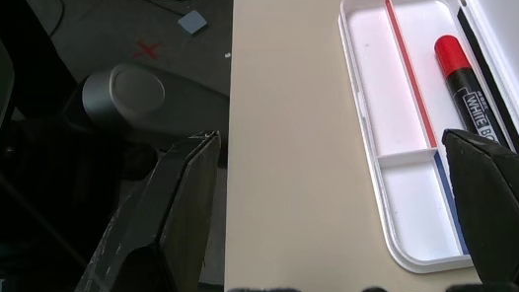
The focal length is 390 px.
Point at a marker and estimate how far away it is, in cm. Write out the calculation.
Position in the image: (478, 116)
Edge pixels: (455, 101), (481, 89)
Size in the image = √((481 - 455)² + (101 - 89)²) = 29 px
Physical size ≈ 1.7 cm
Distance from the camera = focal length × physical size / size in the image = 390 × 1.7 / 29 = 22.9 cm
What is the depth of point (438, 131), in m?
0.237
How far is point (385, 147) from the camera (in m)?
0.235
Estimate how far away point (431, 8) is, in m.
0.287
